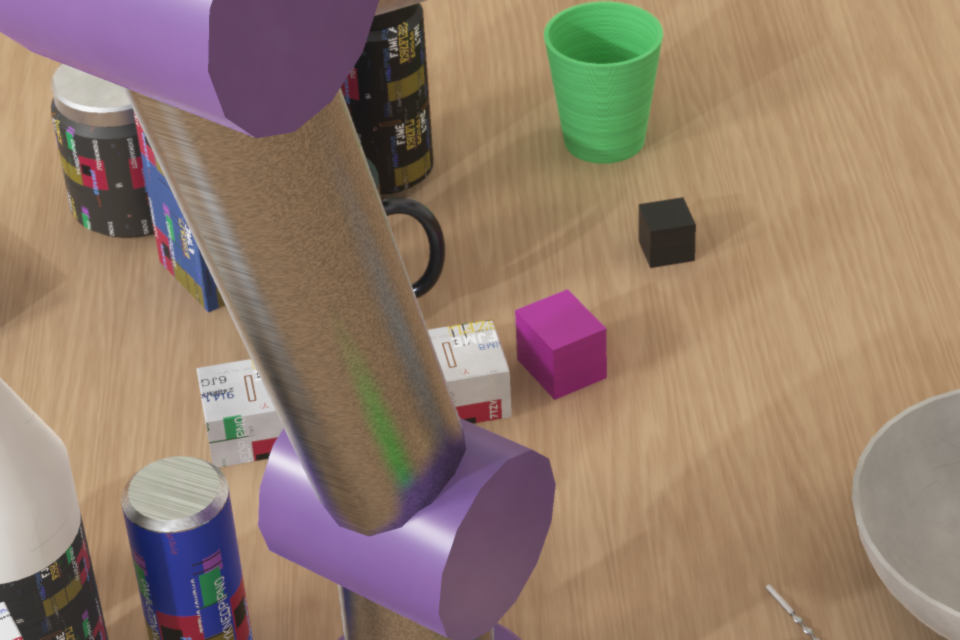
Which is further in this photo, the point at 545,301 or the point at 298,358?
the point at 545,301

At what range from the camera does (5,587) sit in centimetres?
104.4

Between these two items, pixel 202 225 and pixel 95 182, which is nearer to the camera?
pixel 202 225

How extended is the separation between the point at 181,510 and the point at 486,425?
0.28m

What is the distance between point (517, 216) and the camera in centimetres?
148.7

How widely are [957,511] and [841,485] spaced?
0.07 m

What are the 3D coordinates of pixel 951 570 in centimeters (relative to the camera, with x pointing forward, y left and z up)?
(122.1, -25.6, -13.6)

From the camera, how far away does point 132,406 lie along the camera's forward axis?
1.36 metres

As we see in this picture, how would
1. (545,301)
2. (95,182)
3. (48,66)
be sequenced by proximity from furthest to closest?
(48,66) > (95,182) > (545,301)

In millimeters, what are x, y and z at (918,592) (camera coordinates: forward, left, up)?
(1128, -220, -136)

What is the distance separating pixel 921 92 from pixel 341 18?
0.88 m

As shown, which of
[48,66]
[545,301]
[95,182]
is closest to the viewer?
[545,301]

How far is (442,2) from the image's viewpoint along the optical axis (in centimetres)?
169.4

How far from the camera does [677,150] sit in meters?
1.54

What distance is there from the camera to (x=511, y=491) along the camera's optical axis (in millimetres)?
1013

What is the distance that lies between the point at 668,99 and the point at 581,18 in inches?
3.93

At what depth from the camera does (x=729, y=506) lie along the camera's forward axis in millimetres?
1272

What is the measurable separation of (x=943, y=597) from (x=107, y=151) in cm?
59.5

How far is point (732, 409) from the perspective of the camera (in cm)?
133.4

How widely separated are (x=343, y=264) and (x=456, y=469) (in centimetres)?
16.7

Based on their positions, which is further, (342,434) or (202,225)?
(342,434)

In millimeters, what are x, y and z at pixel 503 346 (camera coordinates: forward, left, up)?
(1387, -14, -16)

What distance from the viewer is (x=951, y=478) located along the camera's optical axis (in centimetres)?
125.0
